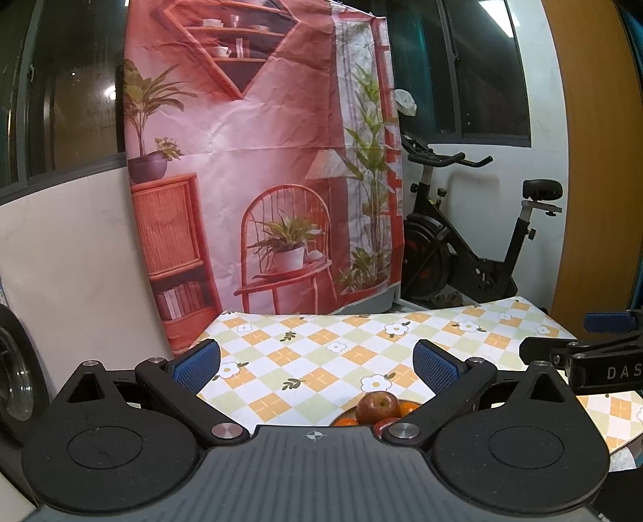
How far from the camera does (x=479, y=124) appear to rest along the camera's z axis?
145.9 cm

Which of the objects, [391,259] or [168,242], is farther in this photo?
[391,259]

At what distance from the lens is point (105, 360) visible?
3.387 feet

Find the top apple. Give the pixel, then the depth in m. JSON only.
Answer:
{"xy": [377, 406], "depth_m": 0.389}

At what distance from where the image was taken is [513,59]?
1.07m

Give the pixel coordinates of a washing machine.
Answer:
[12, 381]

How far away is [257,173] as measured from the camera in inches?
39.54

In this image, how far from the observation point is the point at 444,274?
60.67 inches

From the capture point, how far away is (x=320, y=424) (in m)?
0.43

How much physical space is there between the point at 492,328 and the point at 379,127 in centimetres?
108.4

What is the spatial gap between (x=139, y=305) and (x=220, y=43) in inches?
41.56

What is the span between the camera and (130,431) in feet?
0.17

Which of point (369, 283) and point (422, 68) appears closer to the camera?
point (369, 283)

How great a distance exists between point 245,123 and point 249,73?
0.20 meters

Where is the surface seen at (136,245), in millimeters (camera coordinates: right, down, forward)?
(-706, -103, 1041)

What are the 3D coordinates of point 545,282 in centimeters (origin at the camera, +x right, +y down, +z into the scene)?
(125.4, 6.2, 128.9)

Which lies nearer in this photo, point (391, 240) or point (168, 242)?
point (168, 242)

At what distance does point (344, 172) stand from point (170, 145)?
0.73 meters

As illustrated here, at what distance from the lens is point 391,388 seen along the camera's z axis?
50.0 centimetres
